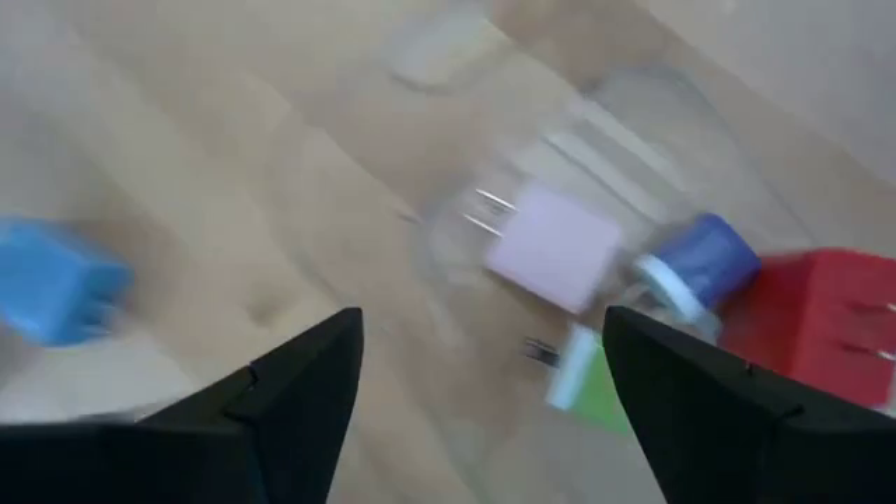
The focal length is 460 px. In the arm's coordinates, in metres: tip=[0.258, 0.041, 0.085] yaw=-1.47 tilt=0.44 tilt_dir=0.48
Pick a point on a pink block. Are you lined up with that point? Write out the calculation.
Pink block: pixel (552, 252)
Spot straight below the gripper: (505, 300)
Offset right in the image ≈ 0.019 m
Offset up in the image ≈ 0.021 m
Image right, in the arm's axes = (cos(yaw), sin(yaw)) = (cos(-1.47), sin(-1.47)) = (0.101, -0.995)
Image up, in the arm's axes = (-sin(yaw), cos(yaw)) = (0.995, 0.101)
Move = offset right * image right + offset up * image up = 0.019 * (0.101, -0.995) + 0.021 * (0.995, 0.101) = (0.023, -0.017) m
Target = tip + move = (0.258, 0.041) + (0.023, -0.017) = (0.281, 0.024) m
Distance to move = sqrt(0.023^2 + (-0.017)^2) = 0.029 m
Lined up (within 0.02 m)? 0.029 >= 0.02, so no
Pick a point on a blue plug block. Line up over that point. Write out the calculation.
Blue plug block: pixel (66, 280)
Spot straight below the gripper: (505, 300)
Offset right in the image ≈ -0.204 m
Offset up in the image ≈ 0.008 m
Image right, in the arm's axes = (cos(yaw), sin(yaw)) = (cos(-1.47), sin(-1.47)) = (0.101, -0.995)
Image up, in the arm's axes = (-sin(yaw), cos(yaw)) = (0.995, 0.101)
Move = offset right * image right + offset up * image up = -0.204 * (0.101, -0.995) + 0.008 * (0.995, 0.101) = (-0.013, 0.204) m
Target = tip + move = (0.258, 0.041) + (-0.013, 0.204) = (0.245, 0.245) m
Distance to move = sqrt((-0.013)^2 + 0.204^2) = 0.204 m
Lined up before the move (within 0.02 m)? 0.204 >= 0.02, so no
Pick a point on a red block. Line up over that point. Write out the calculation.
Red block: pixel (809, 319)
Spot straight below the gripper: (505, 300)
Offset right in the image ≈ 0.093 m
Offset up in the image ≈ 0.000 m
Image right, in the arm's axes = (cos(yaw), sin(yaw)) = (cos(-1.47), sin(-1.47)) = (0.101, -0.995)
Image up, in the arm's axes = (-sin(yaw), cos(yaw)) = (0.995, 0.101)
Move = offset right * image right + offset up * image up = 0.093 * (0.101, -0.995) + 0.000 * (0.995, 0.101) = (0.009, -0.093) m
Target = tip + move = (0.258, 0.041) + (0.009, -0.093) = (0.267, -0.052) m
Distance to move = sqrt(0.009^2 + (-0.093)^2) = 0.093 m
Lined up before the move (within 0.02 m)? 0.093 >= 0.02, so no
